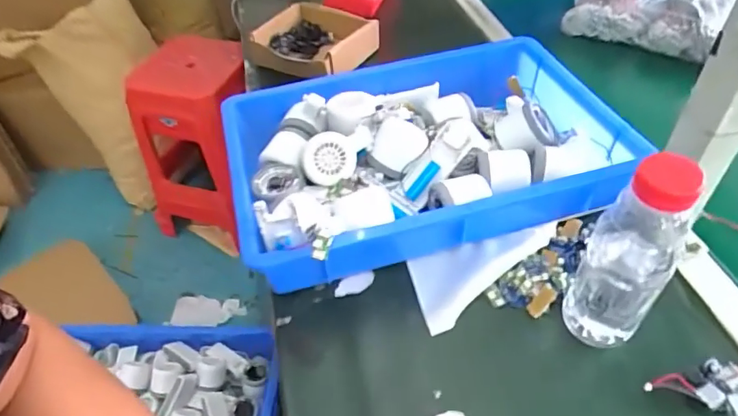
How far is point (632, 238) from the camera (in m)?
0.38
